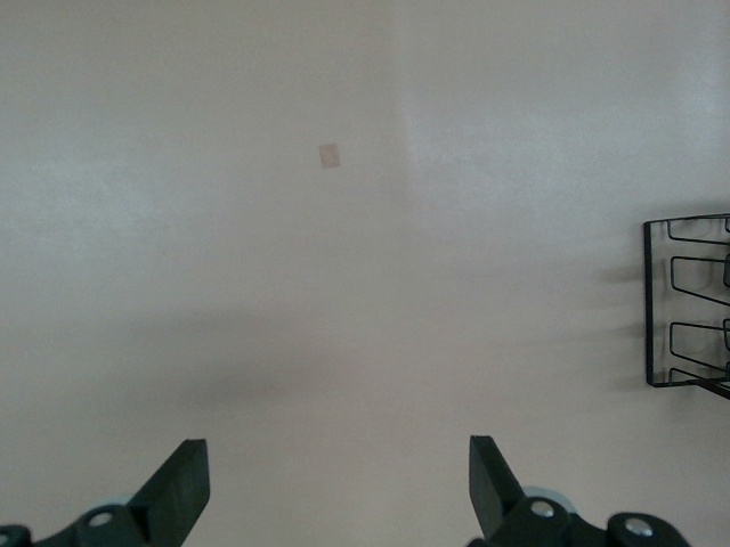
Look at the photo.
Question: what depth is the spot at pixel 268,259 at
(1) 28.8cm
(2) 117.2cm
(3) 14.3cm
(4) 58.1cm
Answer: (4) 58.1cm

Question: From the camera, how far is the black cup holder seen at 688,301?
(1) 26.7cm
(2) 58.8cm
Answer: (2) 58.8cm

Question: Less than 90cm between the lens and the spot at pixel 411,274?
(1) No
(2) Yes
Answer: (2) Yes

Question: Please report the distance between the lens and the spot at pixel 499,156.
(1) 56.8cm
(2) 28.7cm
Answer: (1) 56.8cm

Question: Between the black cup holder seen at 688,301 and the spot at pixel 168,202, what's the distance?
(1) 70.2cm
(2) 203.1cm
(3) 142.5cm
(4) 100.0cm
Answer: (1) 70.2cm

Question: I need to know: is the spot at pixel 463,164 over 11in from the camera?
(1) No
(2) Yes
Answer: (2) Yes

